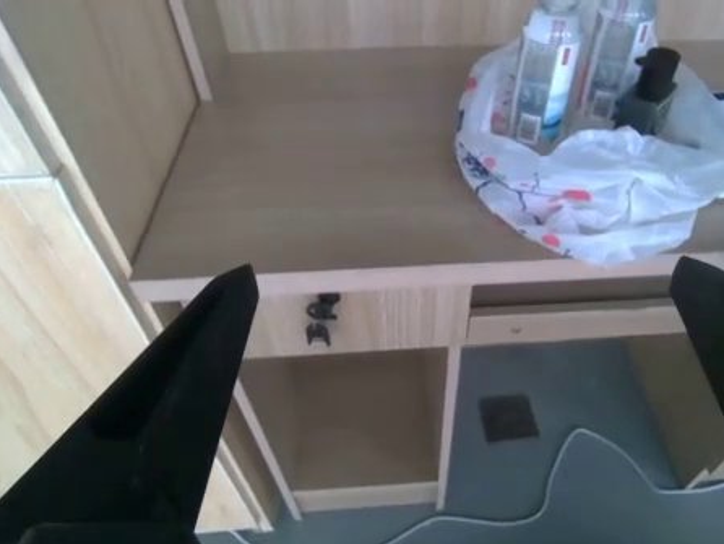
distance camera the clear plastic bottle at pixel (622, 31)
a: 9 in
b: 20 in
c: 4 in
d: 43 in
b
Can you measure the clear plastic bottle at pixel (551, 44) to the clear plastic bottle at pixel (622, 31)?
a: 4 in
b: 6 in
a
